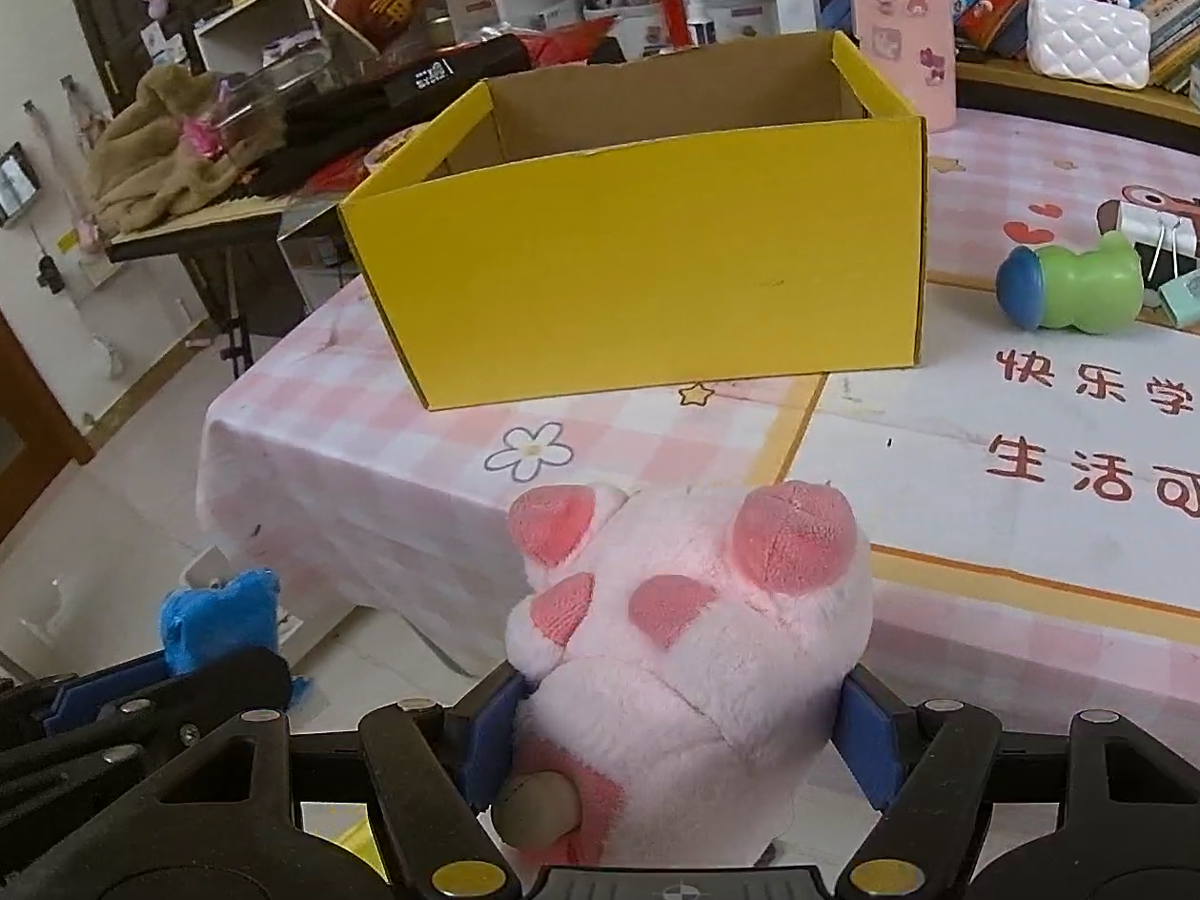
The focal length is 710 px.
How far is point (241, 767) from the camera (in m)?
0.071
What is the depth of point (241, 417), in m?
0.374
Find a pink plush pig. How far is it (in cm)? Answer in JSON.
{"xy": [688, 632], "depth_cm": 11.3}
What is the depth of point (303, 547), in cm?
43.9
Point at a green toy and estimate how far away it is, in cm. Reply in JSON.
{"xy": [1053, 288], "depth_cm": 28.5}
